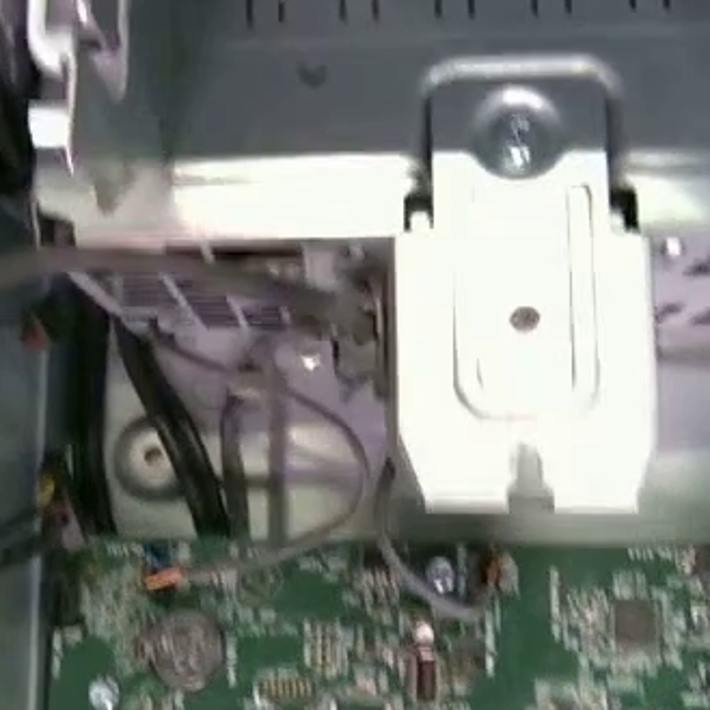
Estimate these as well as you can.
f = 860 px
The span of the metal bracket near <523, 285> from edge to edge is 4.8 cm.
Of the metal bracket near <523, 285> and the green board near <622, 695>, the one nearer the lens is the metal bracket.
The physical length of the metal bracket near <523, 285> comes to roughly 8.5 cm.
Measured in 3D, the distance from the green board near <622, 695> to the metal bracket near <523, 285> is 13.0 cm.
